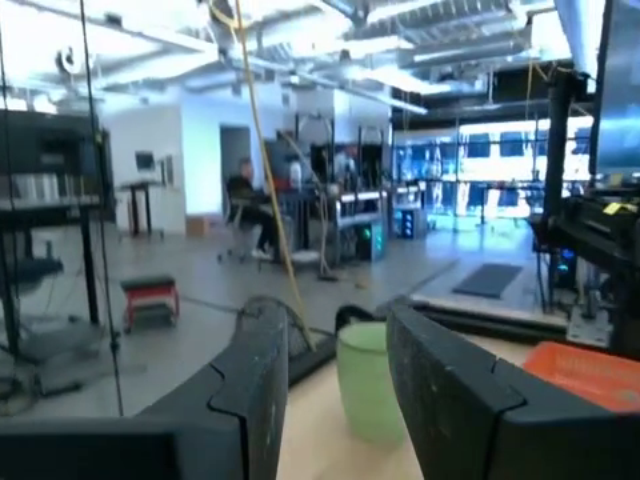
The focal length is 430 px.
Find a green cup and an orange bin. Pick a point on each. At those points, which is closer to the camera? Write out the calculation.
Green cup: at (372, 411), depth ≈ 42.6 cm
Orange bin: at (627, 386), depth ≈ 48.5 cm
Comparison: 42.6 < 48.5
Closer: green cup
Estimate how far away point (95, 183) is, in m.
2.713
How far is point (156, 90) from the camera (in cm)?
577.8
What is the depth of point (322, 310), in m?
3.880
